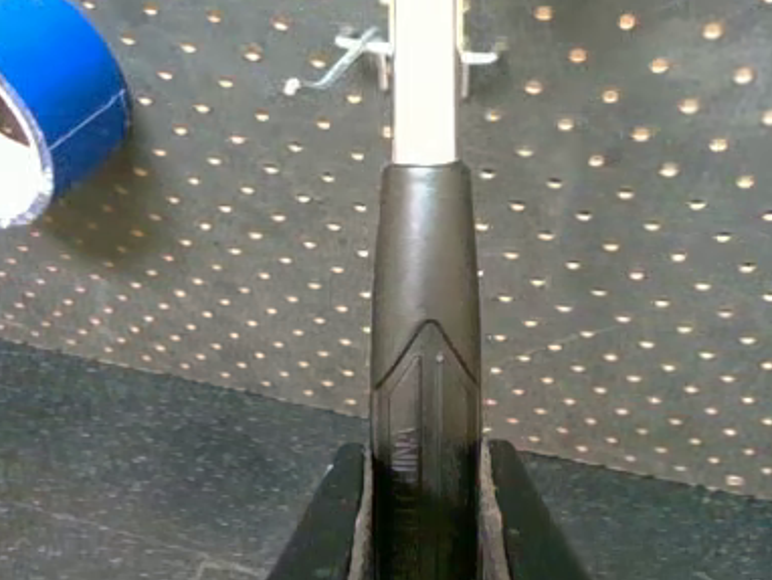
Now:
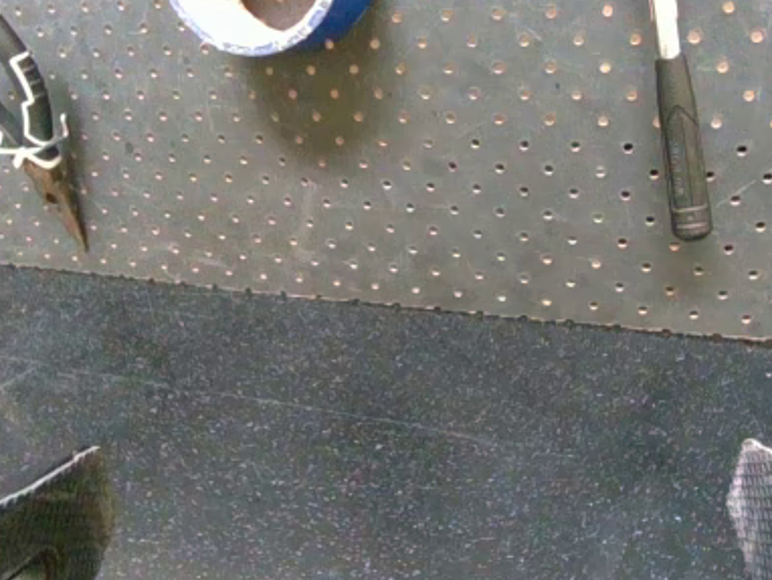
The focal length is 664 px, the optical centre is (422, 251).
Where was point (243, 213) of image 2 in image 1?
[36, 290]
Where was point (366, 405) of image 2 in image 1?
[160, 526]
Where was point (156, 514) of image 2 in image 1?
out of view
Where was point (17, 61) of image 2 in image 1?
out of view
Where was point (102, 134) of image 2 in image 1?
out of view
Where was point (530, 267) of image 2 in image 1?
[332, 375]
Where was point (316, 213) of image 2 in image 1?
[112, 302]
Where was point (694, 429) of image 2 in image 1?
hidden
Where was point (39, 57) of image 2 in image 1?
out of view
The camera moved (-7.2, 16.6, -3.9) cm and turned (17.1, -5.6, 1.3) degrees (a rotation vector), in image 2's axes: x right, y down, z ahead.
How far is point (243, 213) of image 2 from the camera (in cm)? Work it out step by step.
In image 1: (36, 290)
Lens distortion: small
Without the rotation = (36, 290) rotated by (-17.1, 5.6, -1.3) degrees = (100, 500)
Shift in y = 500 - 213 = 287 px
Pixels from centre = 500 - 251 = 249 px
Depth = (focal length * move down - pixels from centre * move ahead) / shift = (664 * 16.6 - 249 * (-3.9)) / 287 = (11022.4 - (-971.1)) / 287 = 11993.5 / 287 = 41.8 cm
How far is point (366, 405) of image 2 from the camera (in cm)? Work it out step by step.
In image 1: (160, 526)
Lens distortion: small
Without the rotation = (160, 526) rotated by (-17.1, 5.6, -1.3) degrees = (200, 790)
Shift in y = 790 - 405 = 385 px
Pixels from centre = 790 - 251 = 539 px
Depth = (focal length * move down - pixels from centre * move ahead) / shift = (664 * 16.6 - 539 * (-3.9)) / 385 = (11022.4 - (-2102.1)) / 385 = 13124.5 / 385 = 34.1 cm
